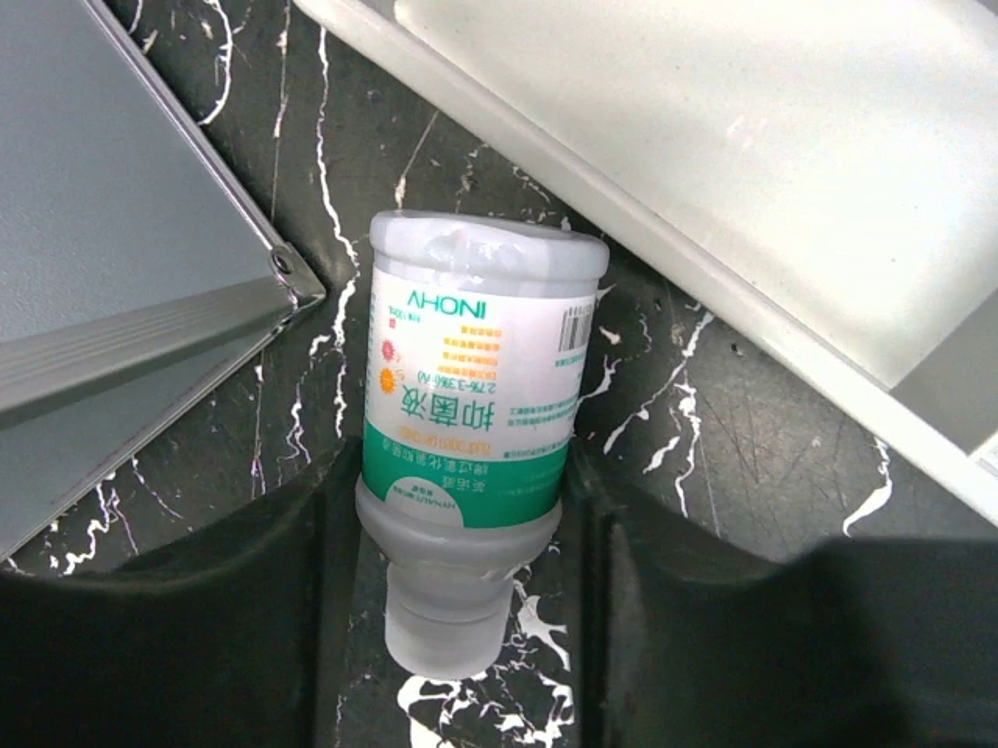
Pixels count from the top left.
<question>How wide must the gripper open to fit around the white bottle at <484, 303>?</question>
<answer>0.040 m</answer>
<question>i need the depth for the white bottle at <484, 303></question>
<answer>The white bottle at <484, 303> sits about 0.103 m away.</answer>
